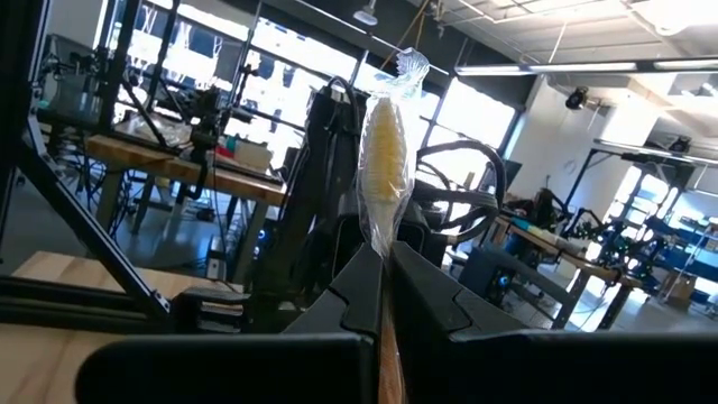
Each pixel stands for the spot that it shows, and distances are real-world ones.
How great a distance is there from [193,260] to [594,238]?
3.509 metres

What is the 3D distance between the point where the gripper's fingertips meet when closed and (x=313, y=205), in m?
0.405

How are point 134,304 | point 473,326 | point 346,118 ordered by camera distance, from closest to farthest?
point 473,326 → point 346,118 → point 134,304

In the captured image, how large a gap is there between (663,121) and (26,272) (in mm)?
6082

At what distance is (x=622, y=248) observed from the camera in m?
3.423

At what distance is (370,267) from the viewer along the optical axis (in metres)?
0.086

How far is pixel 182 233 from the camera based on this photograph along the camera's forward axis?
2516mm

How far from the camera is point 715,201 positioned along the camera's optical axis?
4.346m

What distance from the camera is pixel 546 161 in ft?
15.725

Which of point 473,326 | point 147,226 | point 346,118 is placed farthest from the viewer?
point 147,226

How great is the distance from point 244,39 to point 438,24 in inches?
96.92

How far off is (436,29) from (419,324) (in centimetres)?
525.1

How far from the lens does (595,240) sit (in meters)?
3.459

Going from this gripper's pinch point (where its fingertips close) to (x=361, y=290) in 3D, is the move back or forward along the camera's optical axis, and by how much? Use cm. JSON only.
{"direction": "back", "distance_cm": 3.5}

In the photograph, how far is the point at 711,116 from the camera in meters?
4.231

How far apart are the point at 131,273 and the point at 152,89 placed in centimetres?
209.1

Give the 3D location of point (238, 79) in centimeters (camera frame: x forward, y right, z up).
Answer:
(391.2, -127.6, 128.6)

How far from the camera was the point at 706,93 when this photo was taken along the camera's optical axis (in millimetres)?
3666

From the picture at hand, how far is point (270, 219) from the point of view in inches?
62.55

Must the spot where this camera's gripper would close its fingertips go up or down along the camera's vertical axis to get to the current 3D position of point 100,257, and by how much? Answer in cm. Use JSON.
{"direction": "down", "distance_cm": 5.8}

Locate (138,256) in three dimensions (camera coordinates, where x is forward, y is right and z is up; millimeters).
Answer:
(2081, -1255, -331)

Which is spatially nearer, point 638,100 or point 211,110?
point 211,110

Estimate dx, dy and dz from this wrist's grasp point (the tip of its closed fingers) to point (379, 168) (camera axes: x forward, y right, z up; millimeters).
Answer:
(-2, -4, 27)

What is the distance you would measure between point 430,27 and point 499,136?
1720 millimetres

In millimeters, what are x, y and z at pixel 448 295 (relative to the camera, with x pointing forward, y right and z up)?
(72, 18, -19)

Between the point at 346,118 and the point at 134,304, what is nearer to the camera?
the point at 346,118
